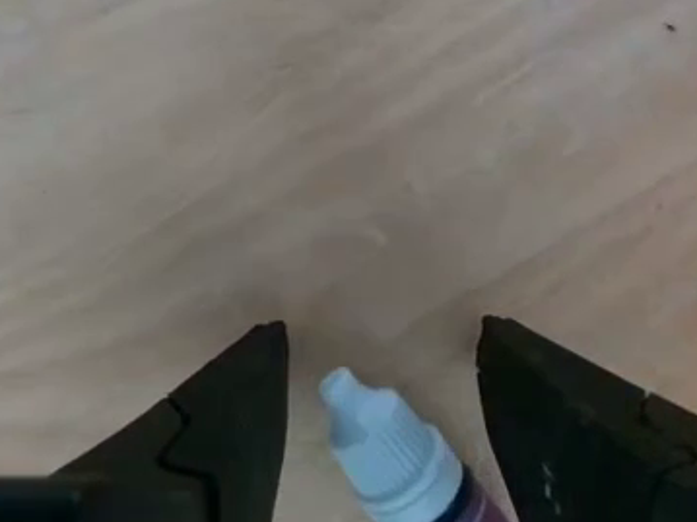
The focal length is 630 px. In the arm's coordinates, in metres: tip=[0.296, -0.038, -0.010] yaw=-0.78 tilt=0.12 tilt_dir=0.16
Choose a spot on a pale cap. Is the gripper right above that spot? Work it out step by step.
Pale cap: at (371, 429)
Where the gripper would land: (375, 327)
Offset right in the picture: about -0.002 m
Offset up in the picture: about -0.011 m
Picture right, in the arm's axes = (cos(yaw), sin(yaw)) = (cos(-0.78), sin(-0.78)) = (0.711, -0.703)
Picture up, in the arm's axes = (-sin(yaw), cos(yaw)) = (0.703, 0.711)
Move = offset right * picture right + offset up * picture up = -0.002 * (0.711, -0.703) + (-0.011) * (0.703, 0.711) = (-0.009, -0.006) m
New position = tip + move = (0.296, -0.038) + (-0.009, -0.006) = (0.287, -0.044) m
Distance to move = sqrt((-0.009)^2 + (-0.006)^2) = 0.011 m
Lined up (within 0.02 m)? 0.011 < 0.02, so yes
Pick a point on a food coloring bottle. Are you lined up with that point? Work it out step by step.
Food coloring bottle: at (416, 489)
Where the gripper would land: (375, 327)
Offset right in the picture: about 0.004 m
Offset up in the picture: about -0.018 m
Picture right, in the arm's axes = (cos(yaw), sin(yaw)) = (cos(-0.78), sin(-0.78)) = (0.711, -0.703)
Picture up, in the arm's axes = (-sin(yaw), cos(yaw)) = (0.703, 0.711)
Move = offset right * picture right + offset up * picture up = 0.004 * (0.711, -0.703) + (-0.018) * (0.703, 0.711) = (-0.010, -0.016) m
New position = tip + move = (0.296, -0.038) + (-0.010, -0.016) = (0.286, -0.054) m
Distance to move = sqrt((-0.010)^2 + (-0.016)^2) = 0.019 m
Lined up (within 0.02 m)? 0.019 < 0.02, so yes
